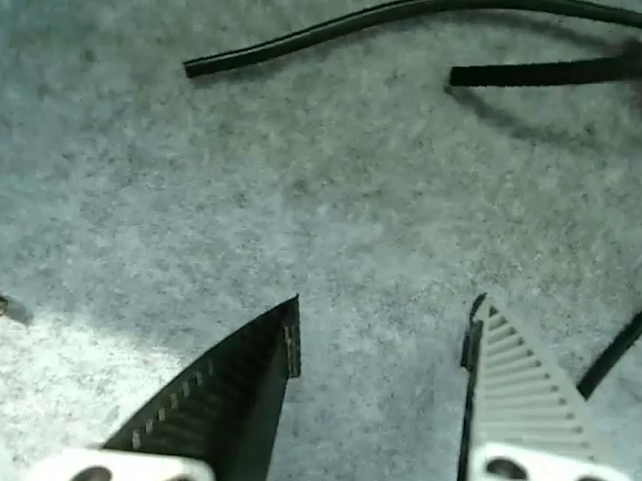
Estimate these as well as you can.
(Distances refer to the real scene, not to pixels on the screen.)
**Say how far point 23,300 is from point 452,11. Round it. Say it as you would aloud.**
Six inches

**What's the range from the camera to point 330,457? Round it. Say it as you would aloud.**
Six inches

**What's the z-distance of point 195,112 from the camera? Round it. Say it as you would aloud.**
Five inches

